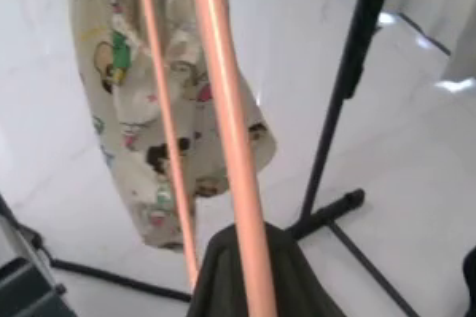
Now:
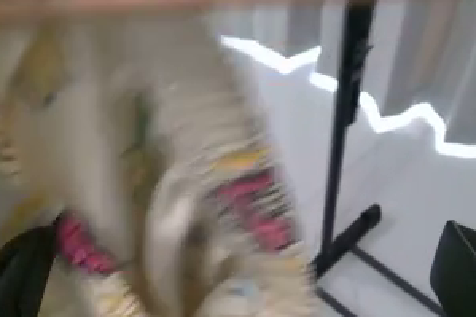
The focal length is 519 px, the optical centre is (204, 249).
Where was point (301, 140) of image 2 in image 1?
[308, 119]
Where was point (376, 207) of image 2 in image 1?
[360, 192]
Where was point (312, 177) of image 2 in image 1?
[310, 154]
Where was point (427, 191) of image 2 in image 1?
[410, 189]
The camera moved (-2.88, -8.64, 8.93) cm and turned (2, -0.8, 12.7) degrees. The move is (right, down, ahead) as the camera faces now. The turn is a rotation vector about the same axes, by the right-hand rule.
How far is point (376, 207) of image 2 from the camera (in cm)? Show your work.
In image 1: (360, 192)
Lens distortion: small
With the camera's turn undone = (360, 192) rotated by (-2, 0.8, -12.7) degrees = (353, 176)
Parallax in y = 176 − 207 = -31 px
Pixels from centre = 176 − 249 = -73 px
Depth = (focal length × move down − pixels from centre × move ahead) / parallax = (519 × (-8.64) − (-73) × 8.93) / (-31) = (-4484.16 − (-651.89)) / (-31) = -3832.27 / (-31) = 123.6 cm
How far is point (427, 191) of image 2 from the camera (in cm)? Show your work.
In image 1: (410, 189)
Lens distortion: small
With the camera's turn undone = (410, 189) rotated by (-2, 0.8, -12.7) degrees = (401, 162)
Parallax in y = 162 − 191 = -29 px
Pixels from centre = 162 − 249 = -87 px
Depth = (focal length × move down − pixels from centre × move ahead) / parallax = (519 × (-8.64) − (-87) × 8.93) / (-29) = (-4484.16 − (-776.91)) / (-29) = -3707.25 / (-29) = 127.8 cm
